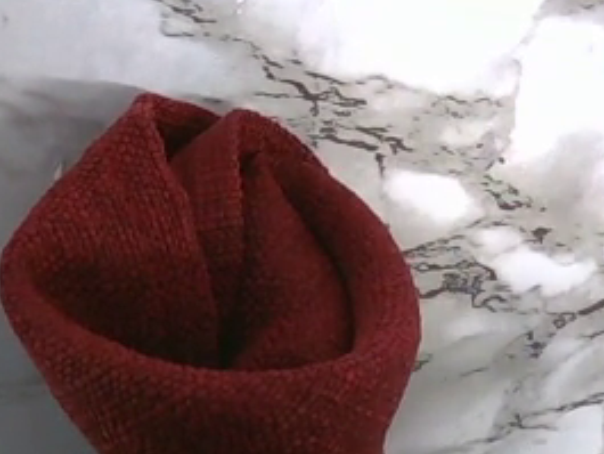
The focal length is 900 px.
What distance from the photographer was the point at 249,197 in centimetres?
11.6

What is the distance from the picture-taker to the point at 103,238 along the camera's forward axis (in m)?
0.10

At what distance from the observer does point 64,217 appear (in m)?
0.10

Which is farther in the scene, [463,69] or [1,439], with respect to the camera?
[463,69]

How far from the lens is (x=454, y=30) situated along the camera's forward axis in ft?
0.48

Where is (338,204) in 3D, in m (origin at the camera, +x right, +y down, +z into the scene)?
(0.005, -0.003, 0.118)

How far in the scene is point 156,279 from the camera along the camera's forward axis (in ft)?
0.34

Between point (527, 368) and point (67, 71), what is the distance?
12.3 centimetres

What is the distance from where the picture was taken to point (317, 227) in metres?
0.12

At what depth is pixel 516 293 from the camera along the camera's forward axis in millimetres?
181

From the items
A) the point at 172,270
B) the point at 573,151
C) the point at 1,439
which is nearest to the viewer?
the point at 172,270

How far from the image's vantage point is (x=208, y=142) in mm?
117

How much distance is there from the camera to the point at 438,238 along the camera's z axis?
0.16 meters

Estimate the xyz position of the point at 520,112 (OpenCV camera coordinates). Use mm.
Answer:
(39, -20, 162)

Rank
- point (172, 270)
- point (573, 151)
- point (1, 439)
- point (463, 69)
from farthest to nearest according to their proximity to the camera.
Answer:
1. point (573, 151)
2. point (463, 69)
3. point (1, 439)
4. point (172, 270)

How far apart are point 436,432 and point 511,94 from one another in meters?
0.07

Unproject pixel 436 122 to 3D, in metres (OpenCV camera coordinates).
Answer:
(0.022, -0.017, 0.152)

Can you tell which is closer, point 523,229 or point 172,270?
point 172,270

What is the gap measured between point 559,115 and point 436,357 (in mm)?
51

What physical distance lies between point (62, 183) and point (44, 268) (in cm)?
1.2

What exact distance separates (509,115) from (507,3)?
0.064ft

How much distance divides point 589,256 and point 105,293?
4.78 inches

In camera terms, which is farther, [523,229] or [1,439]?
[523,229]
